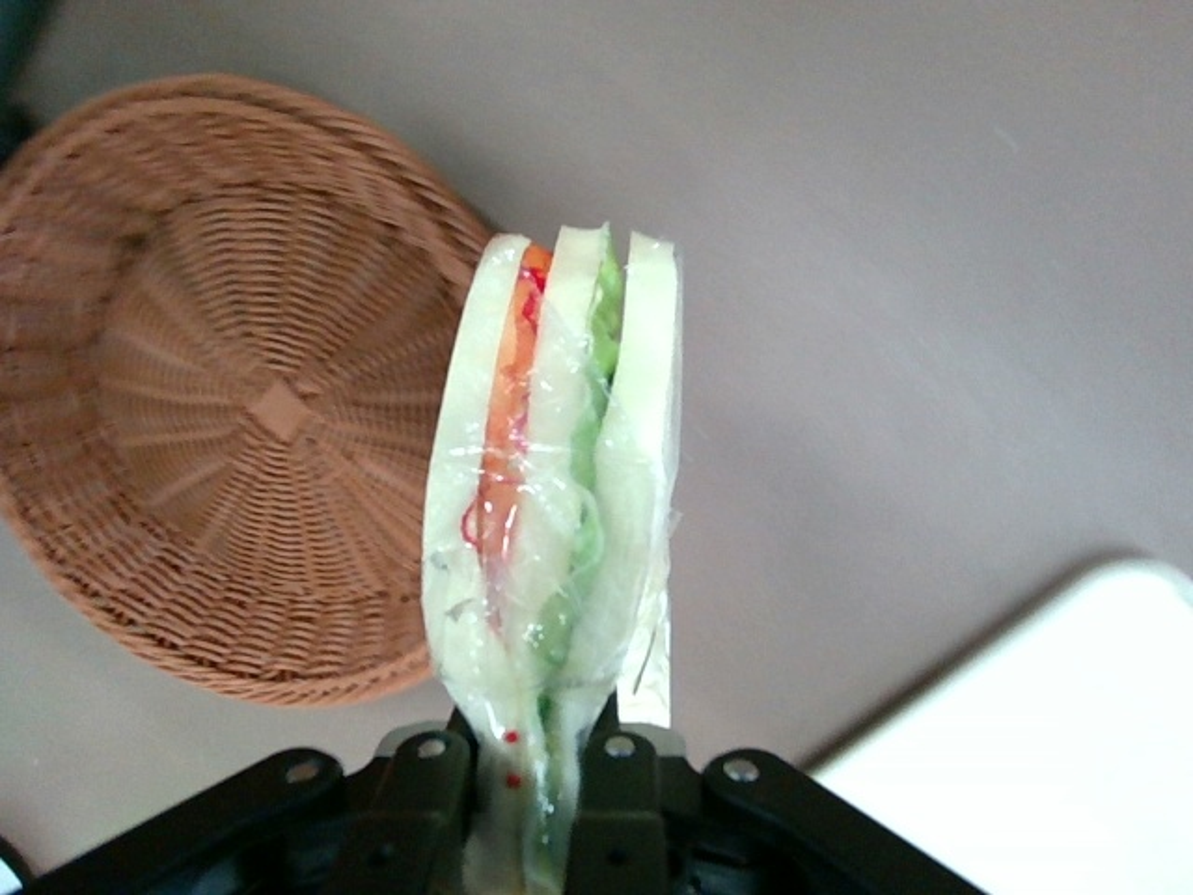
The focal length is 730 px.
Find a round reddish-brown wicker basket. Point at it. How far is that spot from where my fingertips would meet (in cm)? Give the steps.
Where the fingertips would meet: at (548, 688), depth ≈ 16.3 cm
Round reddish-brown wicker basket: at (237, 269), depth ≈ 35.1 cm
Forward = object depth − fingertip depth = 35.1 − 16.3 = 18.8 cm
Right of the fingertips ≈ -16.5 cm
Down from the fingertips ≈ -14.4 cm
Distance = √(forward² + right² + down²) = √(18.8² + (-16.5)² + (-14.4)²) = 28.9 cm
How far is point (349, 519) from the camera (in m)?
0.379
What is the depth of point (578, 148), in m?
0.330
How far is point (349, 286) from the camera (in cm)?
34.5
